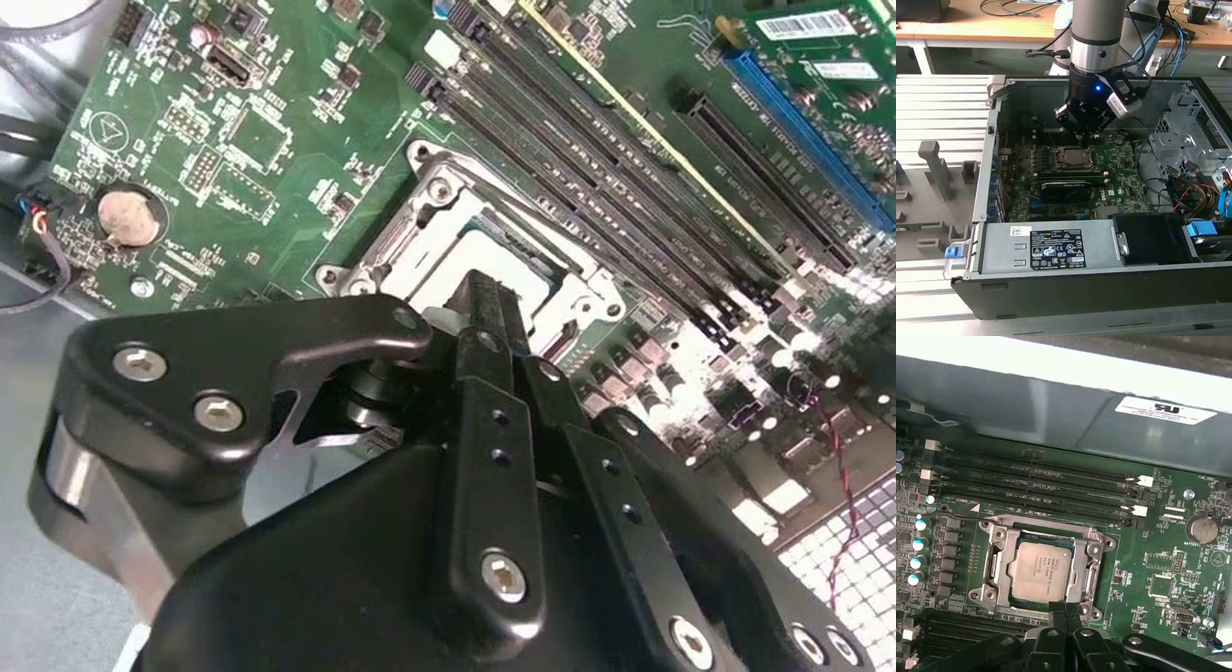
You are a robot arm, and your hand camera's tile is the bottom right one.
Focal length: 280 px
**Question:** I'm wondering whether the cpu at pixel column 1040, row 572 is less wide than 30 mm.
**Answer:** no

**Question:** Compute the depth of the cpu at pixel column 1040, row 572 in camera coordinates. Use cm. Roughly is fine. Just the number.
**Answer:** 21

